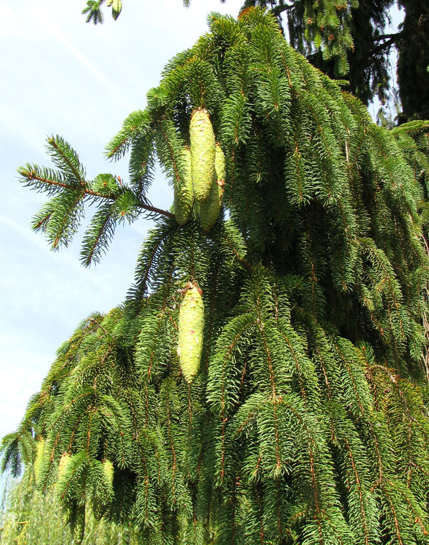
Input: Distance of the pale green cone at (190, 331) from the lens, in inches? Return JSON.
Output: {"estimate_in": 37.6}
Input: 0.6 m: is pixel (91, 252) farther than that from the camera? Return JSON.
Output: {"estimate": true}
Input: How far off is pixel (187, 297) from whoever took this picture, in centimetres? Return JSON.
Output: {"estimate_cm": 99.3}
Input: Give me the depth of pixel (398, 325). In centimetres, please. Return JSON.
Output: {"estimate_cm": 125.2}
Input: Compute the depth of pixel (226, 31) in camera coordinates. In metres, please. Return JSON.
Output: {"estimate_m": 1.139}
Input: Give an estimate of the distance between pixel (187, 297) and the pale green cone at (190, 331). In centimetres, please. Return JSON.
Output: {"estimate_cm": 5.6}
